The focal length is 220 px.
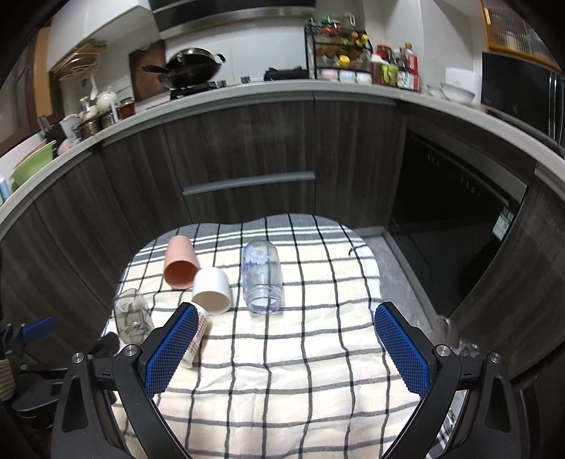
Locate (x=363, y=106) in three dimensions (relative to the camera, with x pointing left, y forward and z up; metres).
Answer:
(-0.305, 0.699, 0.538)

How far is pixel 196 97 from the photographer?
606 millimetres

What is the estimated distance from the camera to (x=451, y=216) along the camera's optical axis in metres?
0.57

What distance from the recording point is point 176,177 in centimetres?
82.5

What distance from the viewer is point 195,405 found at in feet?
0.76

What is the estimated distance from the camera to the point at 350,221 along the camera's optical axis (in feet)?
3.52

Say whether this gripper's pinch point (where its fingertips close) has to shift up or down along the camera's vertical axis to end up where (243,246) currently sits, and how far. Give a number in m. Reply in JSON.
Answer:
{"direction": "up", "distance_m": 0.028}

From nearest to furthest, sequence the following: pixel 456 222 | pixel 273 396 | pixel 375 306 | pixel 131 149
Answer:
pixel 273 396 < pixel 375 306 < pixel 456 222 < pixel 131 149

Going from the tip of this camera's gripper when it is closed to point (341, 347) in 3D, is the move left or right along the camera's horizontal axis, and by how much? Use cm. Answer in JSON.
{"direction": "right", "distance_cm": 8.4}

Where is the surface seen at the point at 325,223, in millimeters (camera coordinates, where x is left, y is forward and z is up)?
(-99, 532, 48)

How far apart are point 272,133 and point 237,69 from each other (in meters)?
0.68

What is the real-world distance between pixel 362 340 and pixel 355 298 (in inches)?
3.28

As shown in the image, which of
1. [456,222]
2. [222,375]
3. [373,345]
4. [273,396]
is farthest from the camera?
[456,222]

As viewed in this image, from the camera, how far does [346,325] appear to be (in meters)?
0.33

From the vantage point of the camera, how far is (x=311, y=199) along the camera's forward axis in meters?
0.97

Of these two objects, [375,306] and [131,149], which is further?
[131,149]

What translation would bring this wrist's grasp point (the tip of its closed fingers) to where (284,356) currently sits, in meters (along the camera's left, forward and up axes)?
(0.003, 0.167, -0.134)

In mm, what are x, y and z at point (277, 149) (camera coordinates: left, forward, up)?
(34, 808, 369)

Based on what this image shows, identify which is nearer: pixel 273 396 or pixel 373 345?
pixel 273 396

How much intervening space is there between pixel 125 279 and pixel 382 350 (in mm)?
564

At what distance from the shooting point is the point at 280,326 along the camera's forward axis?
337 mm

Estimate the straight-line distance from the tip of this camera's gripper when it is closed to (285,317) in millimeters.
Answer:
236

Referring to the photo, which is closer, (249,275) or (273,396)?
(273,396)

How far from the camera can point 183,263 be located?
41.1 cm

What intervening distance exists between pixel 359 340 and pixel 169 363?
301 millimetres

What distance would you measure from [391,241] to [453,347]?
2.204 feet

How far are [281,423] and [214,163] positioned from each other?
34.22 inches
